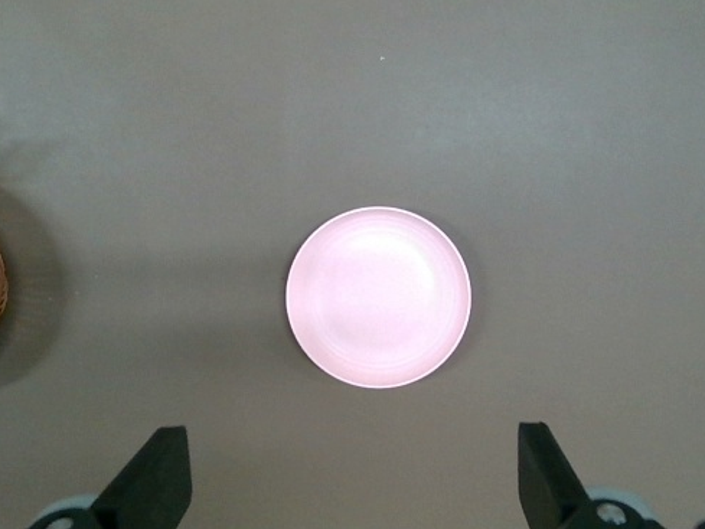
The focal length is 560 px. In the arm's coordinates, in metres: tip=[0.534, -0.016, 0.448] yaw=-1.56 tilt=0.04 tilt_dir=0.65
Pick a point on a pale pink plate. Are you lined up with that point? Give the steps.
Pale pink plate: at (379, 287)
Going straight down, the gripper lands at: (387, 253)
Gap right in the picture ≈ -0.008 m
Gap up in the picture ≈ -0.038 m
Picture right, in the arm's axes = (cos(yaw), sin(yaw)) = (cos(-1.56), sin(-1.56)) = (0.011, -1.000)
Picture up, in the arm's axes = (-sin(yaw), cos(yaw)) = (1.000, 0.011)
Move = gap right * picture right + gap up * picture up = -0.008 * (0.011, -1.000) + (-0.038) * (1.000, 0.011) = (-0.038, 0.008) m
New position = tip + move = (0.534, -0.016) + (-0.038, 0.008) = (0.496, -0.008) m
Length of the move = sqrt((-0.038)^2 + 0.008^2) = 0.039 m
Lined up (within 0.02 m)? 0.039 >= 0.02, so no
